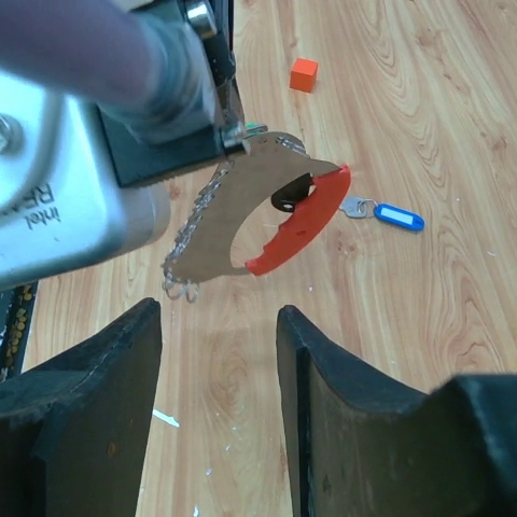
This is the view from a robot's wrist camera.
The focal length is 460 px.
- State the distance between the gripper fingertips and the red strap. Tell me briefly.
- Around 14.1 cm, I'd say.
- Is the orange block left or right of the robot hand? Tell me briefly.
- Right!
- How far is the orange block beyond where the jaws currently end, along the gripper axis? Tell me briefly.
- 40.8 cm ahead.
